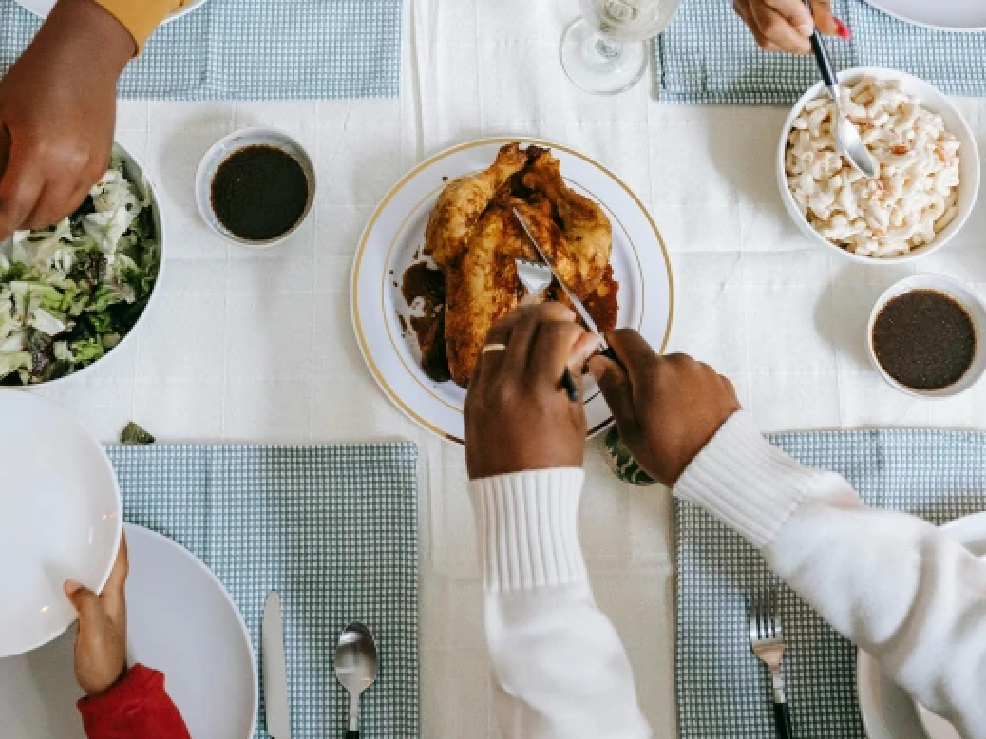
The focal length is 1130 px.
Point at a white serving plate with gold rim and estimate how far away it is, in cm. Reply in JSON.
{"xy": [405, 251], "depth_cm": 84.6}
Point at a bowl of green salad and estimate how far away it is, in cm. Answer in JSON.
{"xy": [19, 276], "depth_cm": 79.4}
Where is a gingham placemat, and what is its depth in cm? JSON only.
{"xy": [249, 551], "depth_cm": 82.5}
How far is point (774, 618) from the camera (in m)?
0.800
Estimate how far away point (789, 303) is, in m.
0.860
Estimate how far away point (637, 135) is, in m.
0.884
